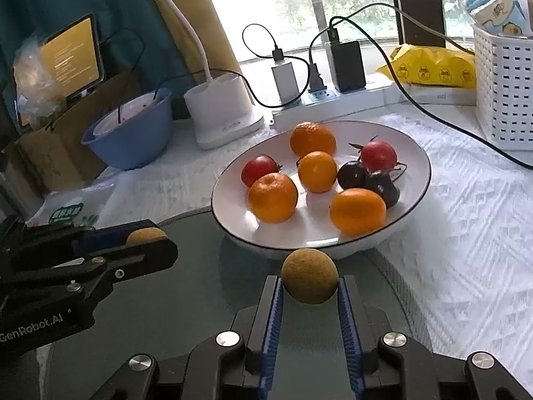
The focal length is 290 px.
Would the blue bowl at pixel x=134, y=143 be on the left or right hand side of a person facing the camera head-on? right
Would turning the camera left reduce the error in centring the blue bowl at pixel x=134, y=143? yes
